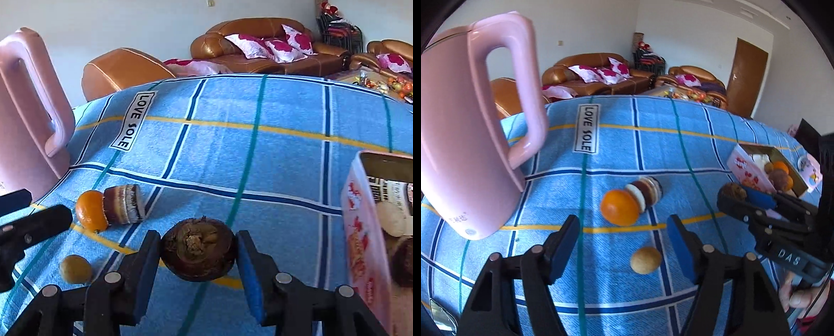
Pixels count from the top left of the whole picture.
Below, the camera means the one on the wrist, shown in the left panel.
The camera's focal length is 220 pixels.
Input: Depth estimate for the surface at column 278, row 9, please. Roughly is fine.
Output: Approximately 251 centimetres.
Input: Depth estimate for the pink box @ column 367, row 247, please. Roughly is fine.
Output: Approximately 10 centimetres.
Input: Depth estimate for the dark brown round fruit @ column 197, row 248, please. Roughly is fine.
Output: Approximately 10 centimetres.
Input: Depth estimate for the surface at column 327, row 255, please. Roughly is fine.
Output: Approximately 13 centimetres.
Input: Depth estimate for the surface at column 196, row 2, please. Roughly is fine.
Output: Approximately 195 centimetres.
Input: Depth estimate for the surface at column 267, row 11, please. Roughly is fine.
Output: Approximately 245 centimetres.
